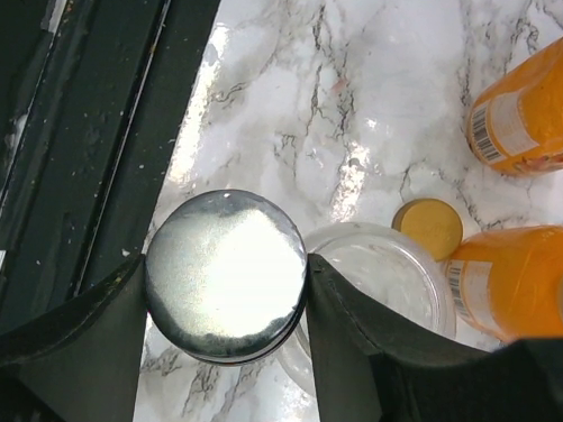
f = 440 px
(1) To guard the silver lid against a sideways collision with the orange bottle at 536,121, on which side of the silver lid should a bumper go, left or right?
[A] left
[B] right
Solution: [B]
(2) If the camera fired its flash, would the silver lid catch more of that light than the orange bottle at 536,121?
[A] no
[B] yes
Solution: [B]
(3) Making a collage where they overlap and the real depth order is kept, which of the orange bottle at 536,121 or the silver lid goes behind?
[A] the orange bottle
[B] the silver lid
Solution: [A]
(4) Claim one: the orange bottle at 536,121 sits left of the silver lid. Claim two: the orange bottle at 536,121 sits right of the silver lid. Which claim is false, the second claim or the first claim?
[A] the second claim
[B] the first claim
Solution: [B]
